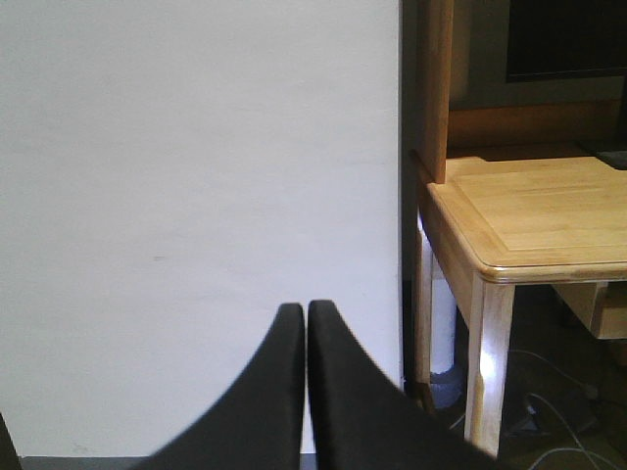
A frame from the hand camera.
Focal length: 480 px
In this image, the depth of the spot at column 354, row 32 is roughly 75.0 centimetres.
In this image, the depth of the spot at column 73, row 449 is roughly 111.6 centimetres.
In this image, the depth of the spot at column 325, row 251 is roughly 89.6 centimetres.
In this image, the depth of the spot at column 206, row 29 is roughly 75.7 centimetres.
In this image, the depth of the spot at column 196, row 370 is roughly 101.3 centimetres.
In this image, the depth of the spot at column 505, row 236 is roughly 64.1 centimetres.
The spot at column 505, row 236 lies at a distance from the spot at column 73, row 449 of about 104.8 centimetres.
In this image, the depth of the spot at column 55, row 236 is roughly 90.4 centimetres.
